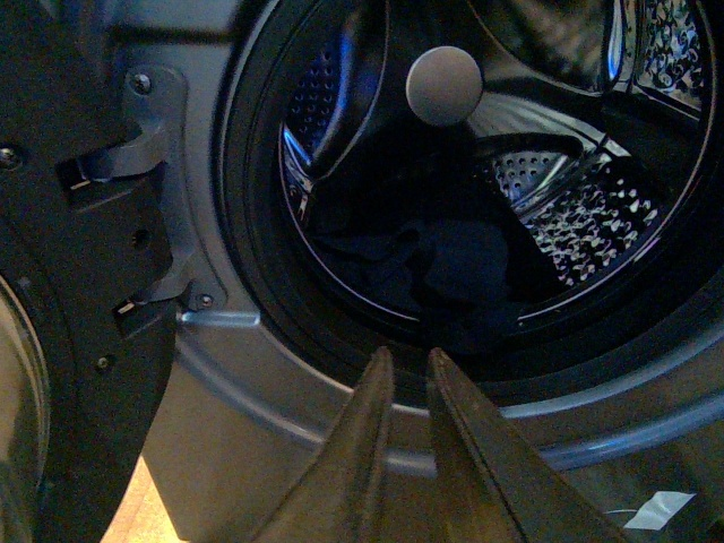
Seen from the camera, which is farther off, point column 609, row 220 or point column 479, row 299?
Point column 609, row 220.
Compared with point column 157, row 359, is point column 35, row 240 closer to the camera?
Yes.
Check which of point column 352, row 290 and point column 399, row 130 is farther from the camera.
Point column 399, row 130.
